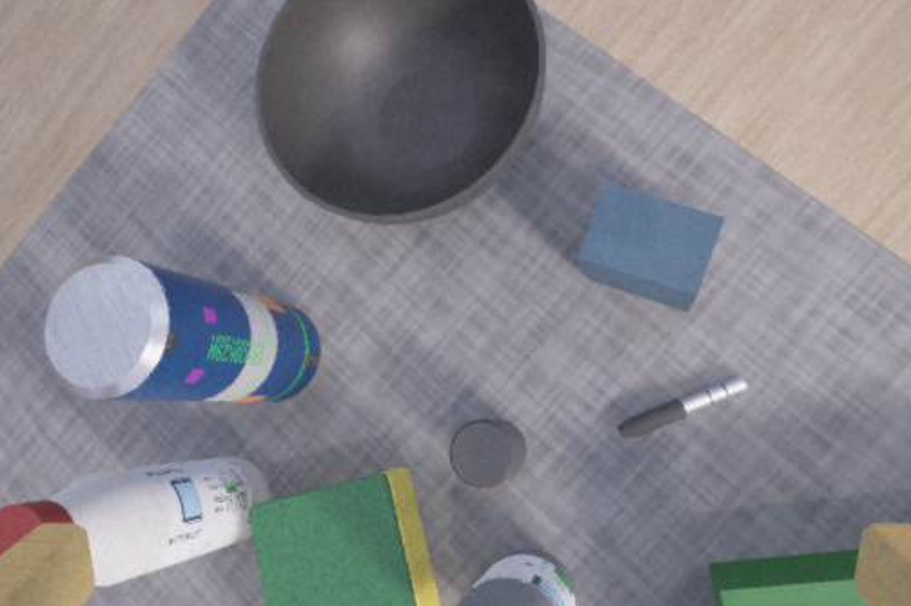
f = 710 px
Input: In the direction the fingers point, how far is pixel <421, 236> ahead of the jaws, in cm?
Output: About 28.3 centimetres, forward only.
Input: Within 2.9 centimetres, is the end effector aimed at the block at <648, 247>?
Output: no
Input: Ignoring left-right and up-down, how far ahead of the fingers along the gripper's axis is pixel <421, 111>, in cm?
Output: 30.7 centimetres ahead.
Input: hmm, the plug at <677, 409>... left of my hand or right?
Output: Right, judging by the image.
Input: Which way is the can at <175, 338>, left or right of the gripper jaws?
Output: I'm going with left.
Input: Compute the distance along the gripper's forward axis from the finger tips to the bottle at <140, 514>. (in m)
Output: About 0.161 metres, forward only.
